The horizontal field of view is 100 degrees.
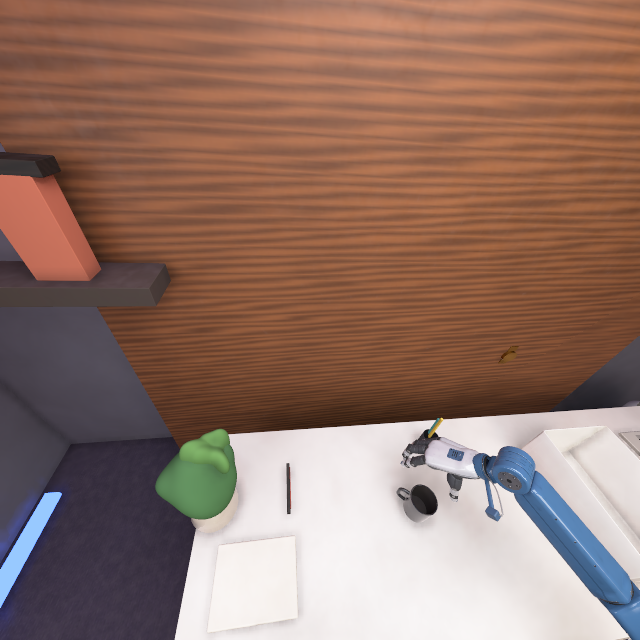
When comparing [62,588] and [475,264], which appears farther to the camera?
[62,588]

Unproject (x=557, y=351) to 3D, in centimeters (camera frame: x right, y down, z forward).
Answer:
(116.0, 15.4, 129.2)

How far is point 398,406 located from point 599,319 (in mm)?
979

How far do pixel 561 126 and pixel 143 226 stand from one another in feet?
3.592

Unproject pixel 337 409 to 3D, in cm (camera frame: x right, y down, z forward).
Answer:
(9.3, 47.8, 141.2)

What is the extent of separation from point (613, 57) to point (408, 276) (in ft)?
2.088

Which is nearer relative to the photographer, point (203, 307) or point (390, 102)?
point (390, 102)

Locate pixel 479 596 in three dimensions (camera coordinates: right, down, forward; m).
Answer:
(0.477, 0.826, 0.790)

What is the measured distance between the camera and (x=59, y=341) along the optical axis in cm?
118.6

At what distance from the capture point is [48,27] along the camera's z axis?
18.37 inches

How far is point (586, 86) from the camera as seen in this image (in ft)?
2.004

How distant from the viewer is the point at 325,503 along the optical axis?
939 mm

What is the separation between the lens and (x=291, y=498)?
0.942 meters

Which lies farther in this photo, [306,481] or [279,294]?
[306,481]

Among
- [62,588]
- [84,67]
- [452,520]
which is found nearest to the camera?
[84,67]

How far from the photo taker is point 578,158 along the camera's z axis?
0.713 meters

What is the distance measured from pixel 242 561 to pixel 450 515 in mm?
714

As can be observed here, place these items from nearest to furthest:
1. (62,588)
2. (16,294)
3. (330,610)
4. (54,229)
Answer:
(54,229) → (16,294) → (330,610) → (62,588)

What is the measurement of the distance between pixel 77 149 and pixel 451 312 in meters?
1.194

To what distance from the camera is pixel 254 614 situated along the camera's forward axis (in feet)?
2.354

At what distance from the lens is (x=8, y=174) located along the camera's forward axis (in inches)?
20.30

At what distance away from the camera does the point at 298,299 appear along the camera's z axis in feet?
2.994

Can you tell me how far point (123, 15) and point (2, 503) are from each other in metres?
2.076
